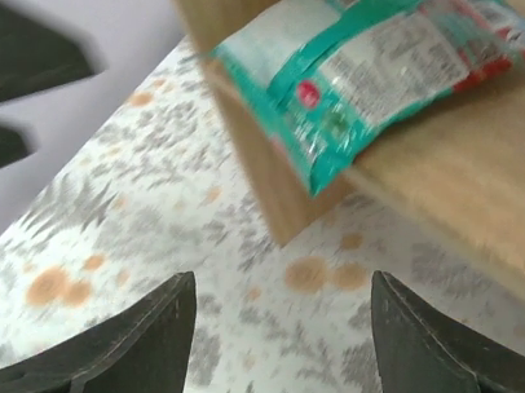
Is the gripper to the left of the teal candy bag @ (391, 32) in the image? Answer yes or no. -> Yes.
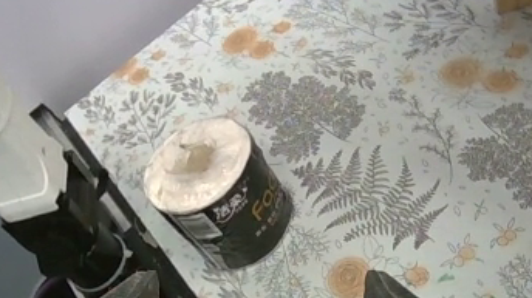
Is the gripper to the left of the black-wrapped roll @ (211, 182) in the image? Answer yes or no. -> No.
